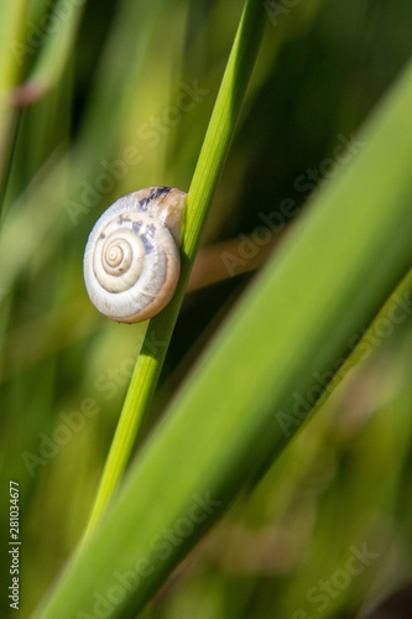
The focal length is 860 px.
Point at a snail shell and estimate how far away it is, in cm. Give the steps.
Location: (135, 254)
Edge pixels: (113, 320), (158, 187)
Size in the image = sqrt((158 - 113)^2 + (320 - 187)^2) = 140 px
Physical size: about 1.4 cm
Distance from the camera = focal length * physical size / size in the image = 860 * 1.4 / 140 = 8.6 cm
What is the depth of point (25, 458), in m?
0.102
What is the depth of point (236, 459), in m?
0.052
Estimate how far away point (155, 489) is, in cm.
5.3
